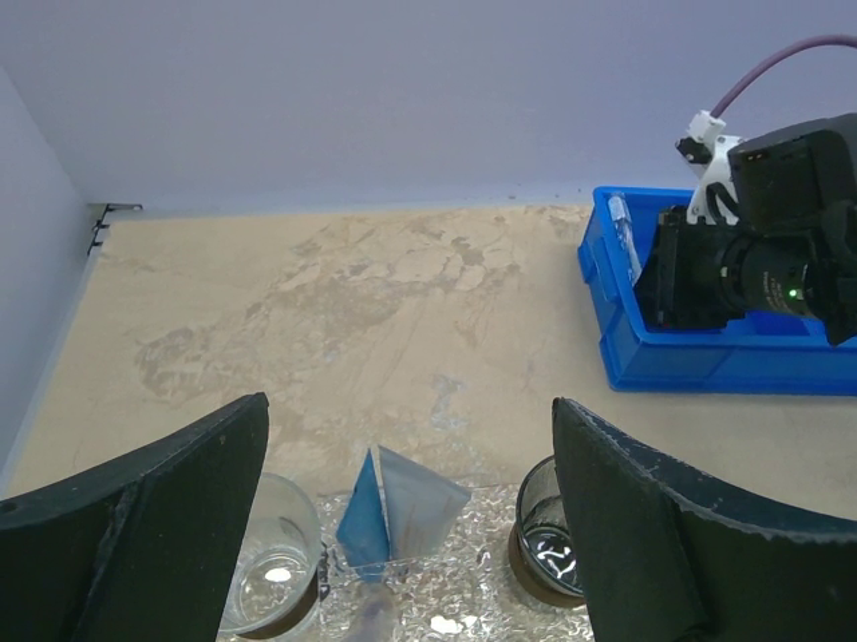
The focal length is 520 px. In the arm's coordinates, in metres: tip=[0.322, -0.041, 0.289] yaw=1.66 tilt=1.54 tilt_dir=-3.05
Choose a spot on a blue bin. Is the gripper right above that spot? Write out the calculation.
Blue bin: pixel (763, 353)
Going straight down, the gripper lands at: (408, 617)
Error right in the image ≈ 0.294 m
Error up in the image ≈ 0.185 m
Image right, in the arm's axes = (cos(yaw), sin(yaw)) = (cos(1.66), sin(1.66)) = (-0.089, 0.996)
Image up, in the arm's axes = (-sin(yaw), cos(yaw)) = (-0.996, -0.089)
Move = error right × image right + error up × image up = 0.294 × (-0.089, 0.996) + 0.185 × (-0.996, -0.089) = (-0.210, 0.276) m
Goal = tip + move = (0.322, -0.041) + (-0.210, 0.276) = (0.112, 0.235) m
Distance to move = √((-0.210)² + 0.276²) = 0.347 m
Lined up (within 0.02 m)? 0.347 ≥ 0.02, so no
